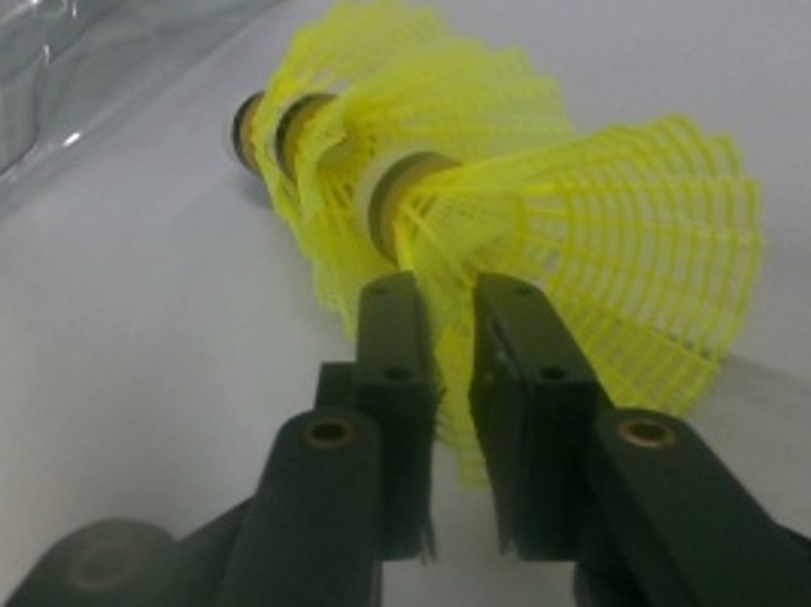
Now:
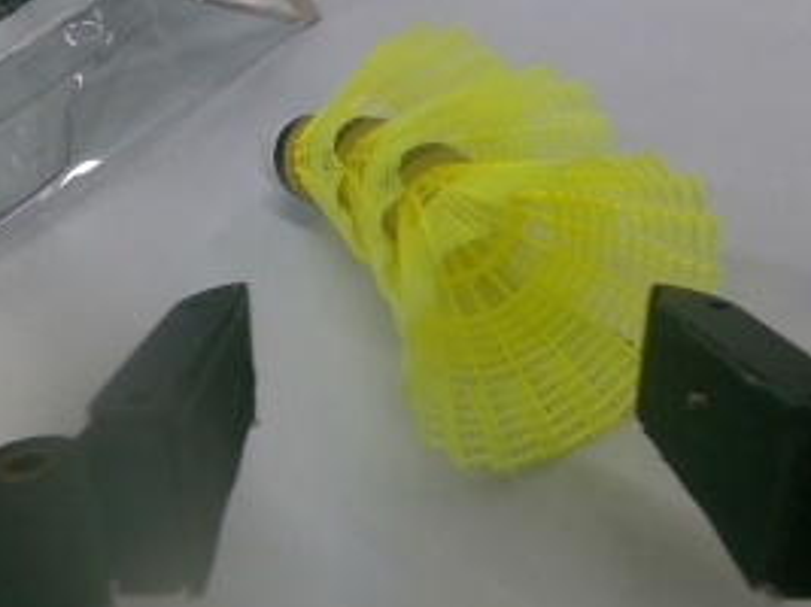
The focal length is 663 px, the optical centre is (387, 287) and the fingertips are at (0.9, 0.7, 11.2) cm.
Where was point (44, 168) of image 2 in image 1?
[13, 148]
